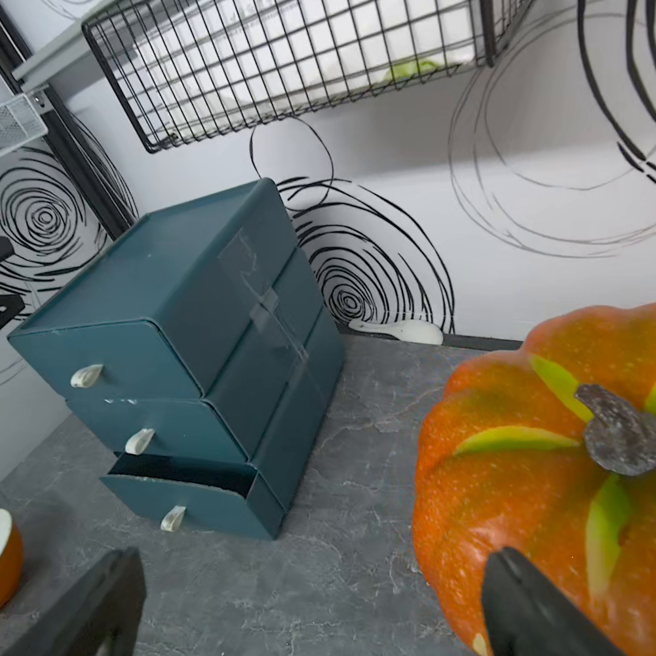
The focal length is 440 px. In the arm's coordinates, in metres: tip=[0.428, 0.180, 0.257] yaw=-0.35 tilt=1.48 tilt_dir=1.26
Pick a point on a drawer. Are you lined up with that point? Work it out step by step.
Drawer: pixel (227, 499)
Where the gripper would land if lowered vertically: below the image
Error right in the image ≈ -0.152 m
Error up in the image ≈ 0.179 m
Image right, in the arm's axes = (cos(yaw), sin(yaw)) = (cos(-0.35), sin(-0.35)) = (0.939, -0.343)
Image up, in the arm's axes = (-sin(yaw), cos(yaw)) = (0.343, 0.939)
Move = error right × image right + error up × image up = -0.152 × (0.939, -0.343) + 0.179 × (0.343, 0.939) = (-0.081, 0.220) m
Target = tip + move = (0.428, 0.180) + (-0.081, 0.220) = (0.347, 0.400) m
Length of the move = √((-0.081)² + 0.220²) = 0.234 m
Lined up (within 0.02 m)? 0.234 ≥ 0.02, so no
